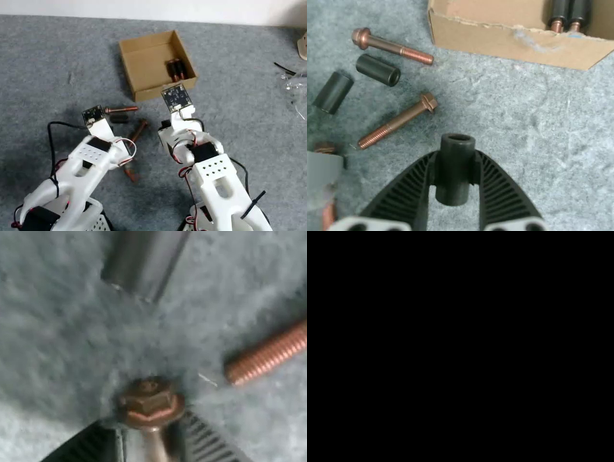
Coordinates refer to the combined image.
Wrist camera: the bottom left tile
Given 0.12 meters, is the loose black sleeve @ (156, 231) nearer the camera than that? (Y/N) Y
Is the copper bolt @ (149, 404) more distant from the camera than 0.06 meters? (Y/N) Y
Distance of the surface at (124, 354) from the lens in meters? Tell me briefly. Somewhere near 0.109 meters.
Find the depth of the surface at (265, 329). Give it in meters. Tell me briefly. Roughly 0.112 meters.
